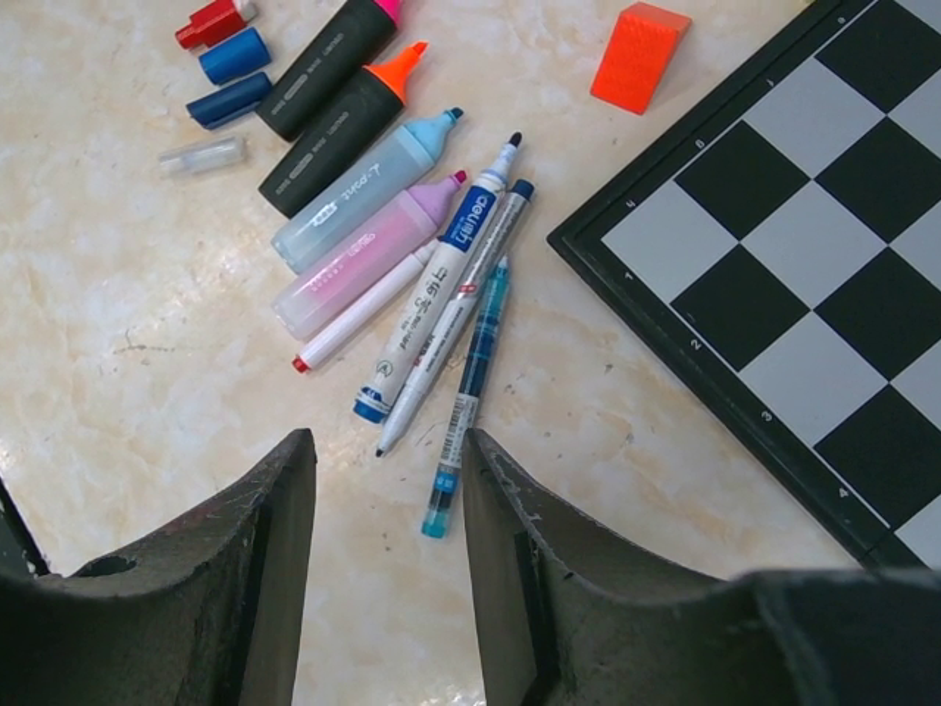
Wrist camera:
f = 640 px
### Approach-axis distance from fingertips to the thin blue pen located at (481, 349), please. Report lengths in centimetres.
9.3 cm.

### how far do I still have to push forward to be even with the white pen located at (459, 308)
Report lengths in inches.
4.2 in.

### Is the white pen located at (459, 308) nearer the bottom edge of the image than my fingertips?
No.

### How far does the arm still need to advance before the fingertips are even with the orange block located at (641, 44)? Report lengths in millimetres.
184 mm.

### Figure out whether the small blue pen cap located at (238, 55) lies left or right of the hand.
Left.

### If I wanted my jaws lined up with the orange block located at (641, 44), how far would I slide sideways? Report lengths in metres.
Right: 0.101 m.

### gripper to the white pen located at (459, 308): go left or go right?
Right.

